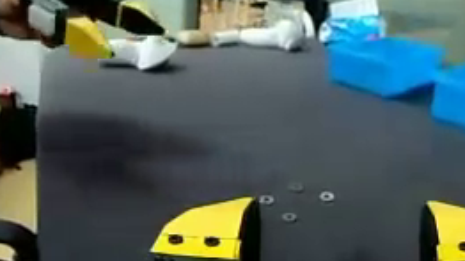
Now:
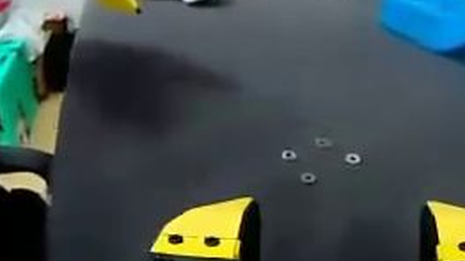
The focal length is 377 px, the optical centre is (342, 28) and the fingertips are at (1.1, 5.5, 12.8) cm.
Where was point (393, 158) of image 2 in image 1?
[364, 193]
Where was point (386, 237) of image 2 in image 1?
out of view
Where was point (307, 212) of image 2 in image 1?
[292, 247]
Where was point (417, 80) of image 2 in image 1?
[374, 125]
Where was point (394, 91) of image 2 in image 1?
[354, 135]
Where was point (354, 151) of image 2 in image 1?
[327, 189]
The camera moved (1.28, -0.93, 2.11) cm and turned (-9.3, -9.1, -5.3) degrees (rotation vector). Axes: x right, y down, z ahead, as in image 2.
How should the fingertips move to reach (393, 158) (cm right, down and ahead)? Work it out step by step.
Same point in image 1: (364, 193)
Lens distortion: too large to triangulate
Depth ≈ 25.8 cm
Right of the camera ≈ 3.6 cm
Down from the camera ≈ 9.4 cm
From the fingertips = (right, down, depth) − fingertips = (3.6, 9.4, 25.8) − (1.1, 5.5, 12.8) = (2.5, 3.9, 13.0) cm
Between the fingers? no
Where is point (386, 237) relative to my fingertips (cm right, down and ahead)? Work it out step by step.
Same point in image 1: out of view, so can't triangulate
Depth ≈ 18.7 cm
Right of the camera ≈ 2.4 cm
Down from the camera ≈ 11.7 cm
From the fingertips = (right, down, depth) − fingertips = (2.4, 11.7, 18.7) − (1.1, 5.5, 12.8) = (1.3, 6.2, 5.9) cm
Between the fingers? no
